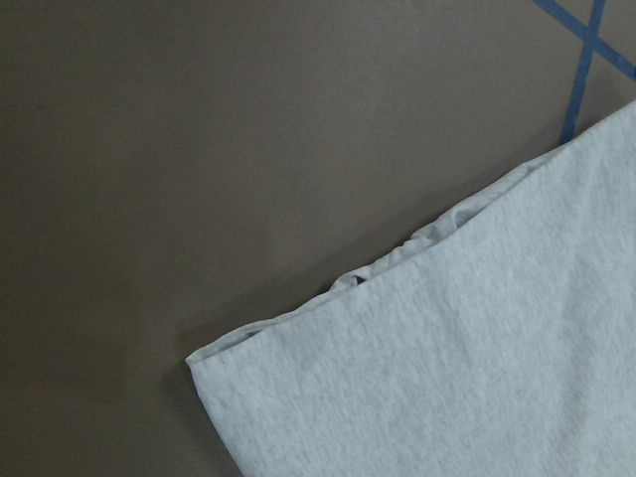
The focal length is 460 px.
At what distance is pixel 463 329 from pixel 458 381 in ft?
0.09

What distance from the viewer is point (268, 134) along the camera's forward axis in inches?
8.08

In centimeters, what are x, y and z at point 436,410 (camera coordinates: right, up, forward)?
(5.9, -8.5, 23.1)

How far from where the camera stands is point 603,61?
29.1 centimetres

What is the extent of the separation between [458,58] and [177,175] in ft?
0.52

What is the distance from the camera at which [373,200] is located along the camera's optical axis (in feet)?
0.74

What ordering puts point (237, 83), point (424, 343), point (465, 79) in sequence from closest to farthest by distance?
point (237, 83) < point (424, 343) < point (465, 79)

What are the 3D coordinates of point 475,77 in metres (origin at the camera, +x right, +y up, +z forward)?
(0.085, 0.089, 0.249)

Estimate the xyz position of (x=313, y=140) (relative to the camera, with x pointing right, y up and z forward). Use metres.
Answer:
(-0.002, 0.046, 0.213)

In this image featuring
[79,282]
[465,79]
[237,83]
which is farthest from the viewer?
[465,79]

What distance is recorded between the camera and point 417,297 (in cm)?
22.5

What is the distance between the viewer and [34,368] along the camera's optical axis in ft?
0.56

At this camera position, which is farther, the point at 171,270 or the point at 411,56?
the point at 411,56

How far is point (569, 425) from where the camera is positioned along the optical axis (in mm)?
270

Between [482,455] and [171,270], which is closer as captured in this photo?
[171,270]

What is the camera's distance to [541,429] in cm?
26.1

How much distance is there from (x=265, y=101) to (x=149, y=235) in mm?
76

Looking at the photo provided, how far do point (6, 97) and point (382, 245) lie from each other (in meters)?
0.17

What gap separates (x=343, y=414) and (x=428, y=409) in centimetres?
4.7

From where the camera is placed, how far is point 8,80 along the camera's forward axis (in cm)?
16.8

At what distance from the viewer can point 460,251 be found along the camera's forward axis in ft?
0.77

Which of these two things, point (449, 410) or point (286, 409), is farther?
point (449, 410)

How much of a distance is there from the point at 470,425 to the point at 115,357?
6.93 inches
